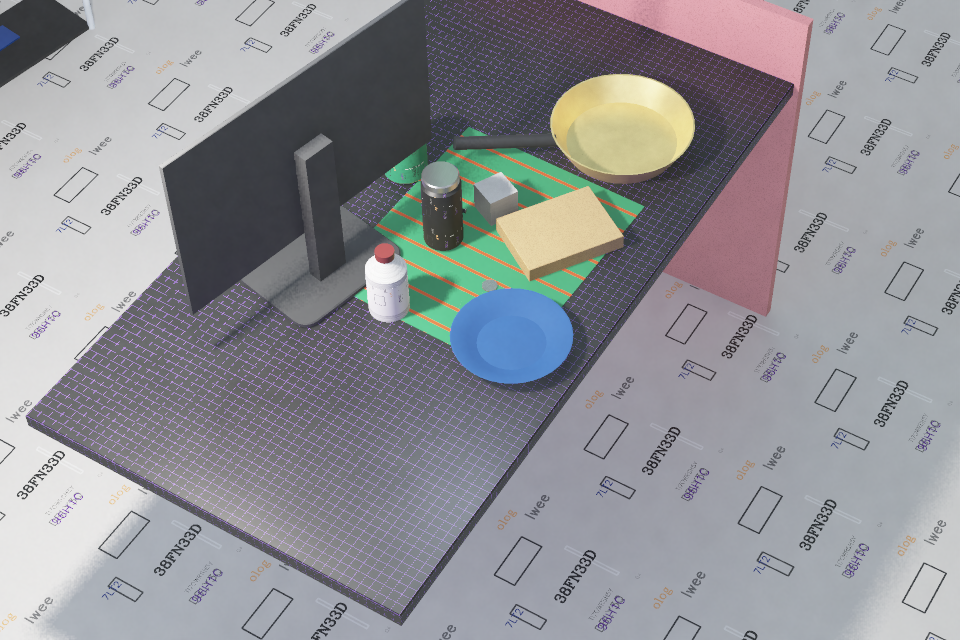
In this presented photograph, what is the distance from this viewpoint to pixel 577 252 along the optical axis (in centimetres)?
303.3

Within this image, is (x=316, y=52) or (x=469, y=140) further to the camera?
(x=316, y=52)

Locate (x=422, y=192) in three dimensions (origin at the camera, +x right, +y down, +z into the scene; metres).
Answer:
(-0.089, -0.198, 2.992)

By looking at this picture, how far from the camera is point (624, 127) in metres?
3.245

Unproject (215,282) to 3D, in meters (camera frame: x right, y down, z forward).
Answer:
(-0.394, -0.056, 2.865)

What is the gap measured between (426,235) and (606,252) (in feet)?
0.945

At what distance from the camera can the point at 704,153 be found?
3.208 metres

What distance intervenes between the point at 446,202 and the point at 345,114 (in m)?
0.222

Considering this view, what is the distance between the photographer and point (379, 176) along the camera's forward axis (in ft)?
9.974

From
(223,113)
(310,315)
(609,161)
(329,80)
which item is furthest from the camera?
(223,113)

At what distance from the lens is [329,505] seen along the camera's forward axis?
9.081ft

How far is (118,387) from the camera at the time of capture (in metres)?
2.914

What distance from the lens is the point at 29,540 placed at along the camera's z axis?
3.480 metres

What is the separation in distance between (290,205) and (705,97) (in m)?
0.806

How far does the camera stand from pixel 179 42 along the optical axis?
14.216 feet

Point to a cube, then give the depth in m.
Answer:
(495, 197), 3.079 m

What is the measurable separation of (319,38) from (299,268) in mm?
1401

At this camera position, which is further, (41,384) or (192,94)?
(192,94)

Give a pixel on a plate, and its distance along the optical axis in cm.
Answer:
(511, 335), 295.7 cm
